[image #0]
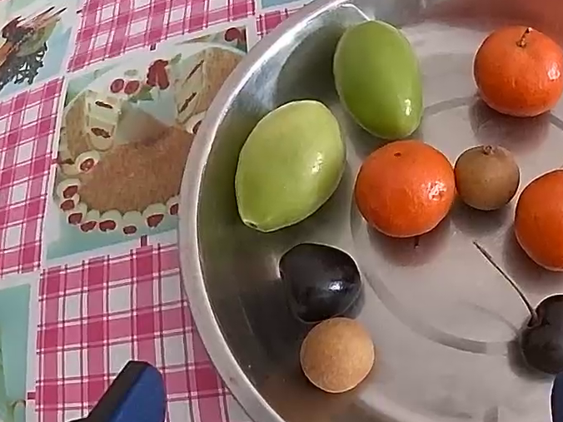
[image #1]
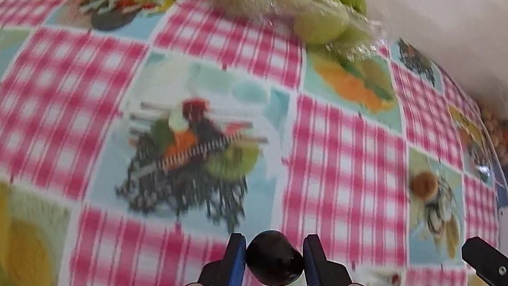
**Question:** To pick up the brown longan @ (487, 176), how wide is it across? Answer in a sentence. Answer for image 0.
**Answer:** The true width of the brown longan @ (487, 176) is 24mm.

